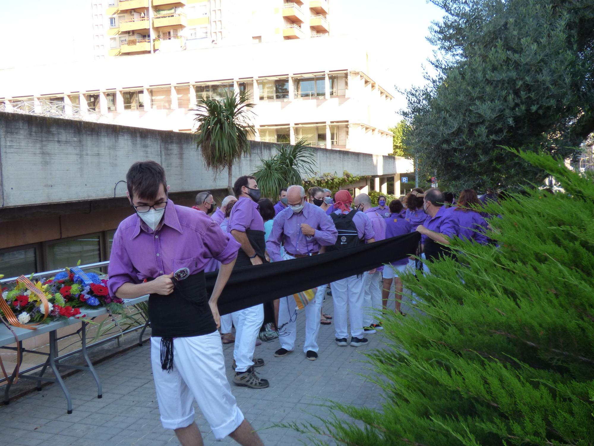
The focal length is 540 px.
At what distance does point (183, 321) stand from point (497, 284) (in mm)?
1885

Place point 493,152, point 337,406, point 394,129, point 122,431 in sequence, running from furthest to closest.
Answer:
point 394,129, point 493,152, point 122,431, point 337,406

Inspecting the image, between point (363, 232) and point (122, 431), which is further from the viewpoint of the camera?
point (363, 232)

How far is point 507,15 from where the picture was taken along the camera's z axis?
738cm

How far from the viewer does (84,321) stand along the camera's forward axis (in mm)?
5582

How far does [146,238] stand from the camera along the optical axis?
3.29 m

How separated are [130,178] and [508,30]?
6071 millimetres

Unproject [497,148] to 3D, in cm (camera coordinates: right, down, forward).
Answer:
(267, -99, 723)

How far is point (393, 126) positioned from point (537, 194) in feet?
229

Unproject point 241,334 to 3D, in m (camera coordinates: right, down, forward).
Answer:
(-0.62, 1.24, 6.05)

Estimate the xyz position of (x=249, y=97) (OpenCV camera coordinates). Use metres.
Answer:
(-1.13, -2.96, 12.81)

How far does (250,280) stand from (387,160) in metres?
35.9

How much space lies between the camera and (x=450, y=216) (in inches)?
257

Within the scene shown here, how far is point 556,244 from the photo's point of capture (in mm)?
2152

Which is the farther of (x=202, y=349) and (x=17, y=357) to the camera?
(x=17, y=357)

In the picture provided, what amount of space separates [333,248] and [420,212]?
237cm

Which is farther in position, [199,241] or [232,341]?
[232,341]

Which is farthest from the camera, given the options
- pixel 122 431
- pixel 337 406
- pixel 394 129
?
pixel 394 129

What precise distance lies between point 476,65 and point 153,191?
5560 millimetres

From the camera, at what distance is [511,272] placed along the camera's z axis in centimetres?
218

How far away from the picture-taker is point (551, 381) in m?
1.61

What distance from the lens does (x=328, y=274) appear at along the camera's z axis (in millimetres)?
6266

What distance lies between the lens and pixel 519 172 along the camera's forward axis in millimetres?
7348
